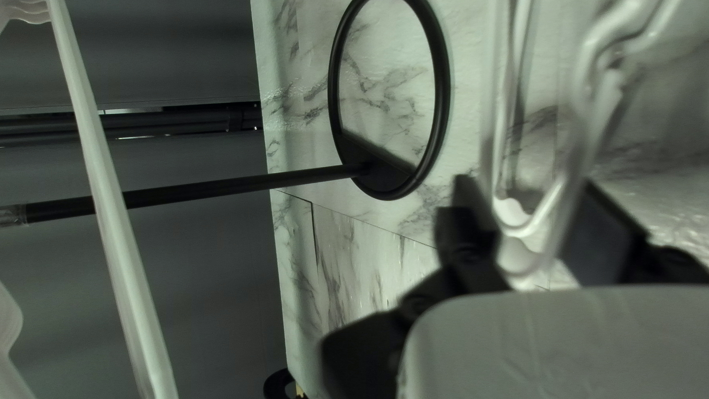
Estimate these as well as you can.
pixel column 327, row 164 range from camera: 417 mm
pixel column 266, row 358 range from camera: 755 mm
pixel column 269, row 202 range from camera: 720 mm
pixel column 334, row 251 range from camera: 437 mm
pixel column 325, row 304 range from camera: 483 mm
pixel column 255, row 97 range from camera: 673 mm
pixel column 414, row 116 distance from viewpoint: 283 mm
